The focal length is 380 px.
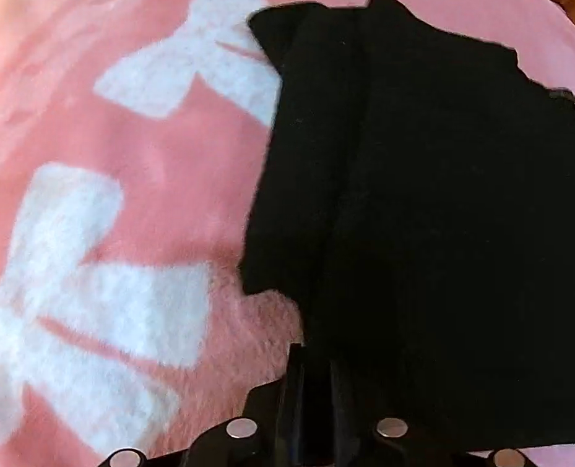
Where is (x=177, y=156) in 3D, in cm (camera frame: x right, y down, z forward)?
(-4.5, -3.2, 14.9)

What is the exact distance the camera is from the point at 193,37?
0.176 m

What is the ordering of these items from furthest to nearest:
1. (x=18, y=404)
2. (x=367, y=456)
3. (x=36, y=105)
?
(x=36, y=105) → (x=18, y=404) → (x=367, y=456)

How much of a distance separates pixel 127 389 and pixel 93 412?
16 millimetres

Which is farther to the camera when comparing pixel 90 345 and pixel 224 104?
pixel 224 104

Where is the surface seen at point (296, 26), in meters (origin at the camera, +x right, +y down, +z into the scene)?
(0.002, -0.114, 0.187)

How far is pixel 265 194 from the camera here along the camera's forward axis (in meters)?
0.148

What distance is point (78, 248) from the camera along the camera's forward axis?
0.126 m

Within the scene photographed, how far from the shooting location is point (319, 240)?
144 mm

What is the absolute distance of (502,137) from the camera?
192 mm

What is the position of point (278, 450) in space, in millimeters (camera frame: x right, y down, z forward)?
(-3, 46, 71)

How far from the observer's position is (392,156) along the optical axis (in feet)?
0.531

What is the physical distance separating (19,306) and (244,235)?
0.091 metres

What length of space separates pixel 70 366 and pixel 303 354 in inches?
3.23

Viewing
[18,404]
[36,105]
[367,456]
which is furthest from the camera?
[36,105]

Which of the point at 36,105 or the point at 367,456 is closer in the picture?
the point at 367,456

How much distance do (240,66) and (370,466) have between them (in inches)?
6.90

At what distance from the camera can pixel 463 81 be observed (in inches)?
7.94

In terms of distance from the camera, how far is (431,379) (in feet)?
0.443

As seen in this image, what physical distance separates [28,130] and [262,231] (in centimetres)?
11.3

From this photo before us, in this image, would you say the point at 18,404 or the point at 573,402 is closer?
the point at 18,404

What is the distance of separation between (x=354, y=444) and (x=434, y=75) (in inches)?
7.74

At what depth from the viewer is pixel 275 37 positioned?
18.2cm
